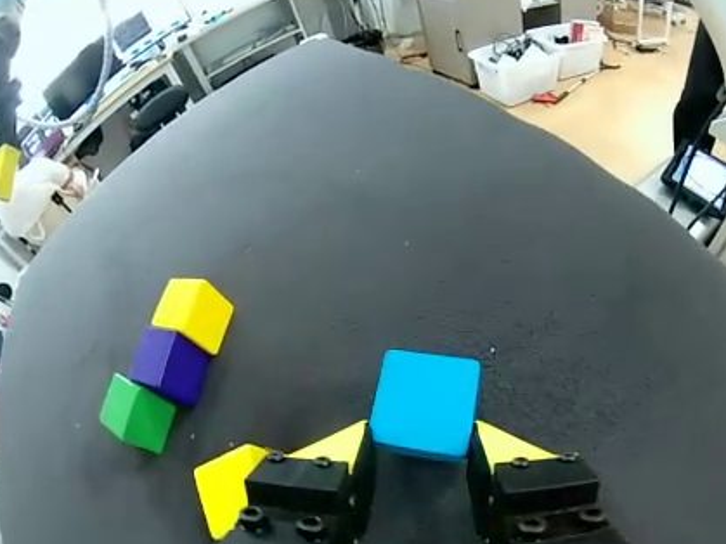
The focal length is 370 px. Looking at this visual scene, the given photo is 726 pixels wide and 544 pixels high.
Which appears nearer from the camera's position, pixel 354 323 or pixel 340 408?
pixel 340 408

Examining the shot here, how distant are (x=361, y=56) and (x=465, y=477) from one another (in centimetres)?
42.4

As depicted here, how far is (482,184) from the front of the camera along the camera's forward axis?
0.654ft

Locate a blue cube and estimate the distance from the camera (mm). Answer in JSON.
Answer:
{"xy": [425, 404], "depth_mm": 107}

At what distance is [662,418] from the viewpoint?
0.10m

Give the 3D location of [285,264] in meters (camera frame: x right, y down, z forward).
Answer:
(-0.046, -0.005, 0.210)

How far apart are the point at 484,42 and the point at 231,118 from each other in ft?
5.47

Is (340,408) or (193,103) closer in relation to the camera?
(340,408)

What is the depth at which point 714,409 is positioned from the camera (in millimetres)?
89

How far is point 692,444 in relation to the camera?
87 mm

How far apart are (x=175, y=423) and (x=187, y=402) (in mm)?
20

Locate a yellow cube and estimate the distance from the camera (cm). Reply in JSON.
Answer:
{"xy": [236, 487], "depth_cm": 11.0}

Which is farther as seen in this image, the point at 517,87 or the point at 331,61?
the point at 517,87

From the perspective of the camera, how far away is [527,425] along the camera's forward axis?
4.74 inches

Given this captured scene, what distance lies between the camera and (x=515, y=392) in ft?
0.42

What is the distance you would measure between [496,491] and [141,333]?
0.24 m

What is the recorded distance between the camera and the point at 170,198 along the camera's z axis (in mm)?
316

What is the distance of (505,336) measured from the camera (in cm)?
14.5

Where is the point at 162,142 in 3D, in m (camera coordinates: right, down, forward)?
(-0.285, -0.178, 0.431)
